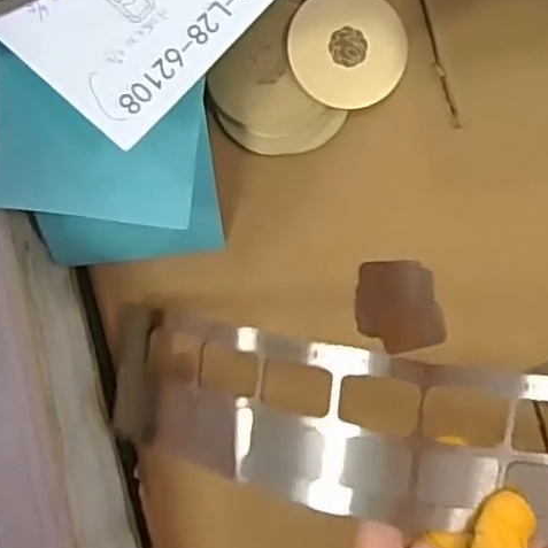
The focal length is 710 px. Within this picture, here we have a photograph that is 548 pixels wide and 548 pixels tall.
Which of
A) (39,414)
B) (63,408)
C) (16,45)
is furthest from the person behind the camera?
(63,408)

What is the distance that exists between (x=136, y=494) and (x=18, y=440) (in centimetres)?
10.5

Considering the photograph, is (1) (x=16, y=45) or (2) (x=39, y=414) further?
(2) (x=39, y=414)

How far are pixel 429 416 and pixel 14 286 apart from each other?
212 millimetres

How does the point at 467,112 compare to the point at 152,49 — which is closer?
the point at 152,49

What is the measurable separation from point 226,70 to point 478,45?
5.03 inches

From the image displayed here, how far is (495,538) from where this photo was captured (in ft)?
0.985

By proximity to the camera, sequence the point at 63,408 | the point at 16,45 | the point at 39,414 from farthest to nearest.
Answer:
1. the point at 63,408
2. the point at 39,414
3. the point at 16,45

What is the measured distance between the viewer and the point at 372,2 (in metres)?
0.350

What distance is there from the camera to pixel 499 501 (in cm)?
30.4

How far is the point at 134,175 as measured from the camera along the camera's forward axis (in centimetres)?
30.9

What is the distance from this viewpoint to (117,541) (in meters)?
0.384

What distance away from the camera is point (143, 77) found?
11.07 inches

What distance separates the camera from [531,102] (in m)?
0.359

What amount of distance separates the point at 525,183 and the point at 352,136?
0.296ft

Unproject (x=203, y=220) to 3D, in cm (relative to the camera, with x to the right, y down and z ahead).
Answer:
(-3.4, -2.7, 34.1)

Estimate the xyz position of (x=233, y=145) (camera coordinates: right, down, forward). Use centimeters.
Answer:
(-2.1, -6.7, 36.1)

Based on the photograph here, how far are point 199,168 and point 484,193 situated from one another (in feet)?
0.487

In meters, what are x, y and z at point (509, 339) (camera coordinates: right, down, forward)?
(0.118, 0.031, 0.374)

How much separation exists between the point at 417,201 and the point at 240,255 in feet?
0.311

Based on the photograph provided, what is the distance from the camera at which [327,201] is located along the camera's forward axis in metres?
0.368

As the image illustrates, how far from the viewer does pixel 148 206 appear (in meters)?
0.315
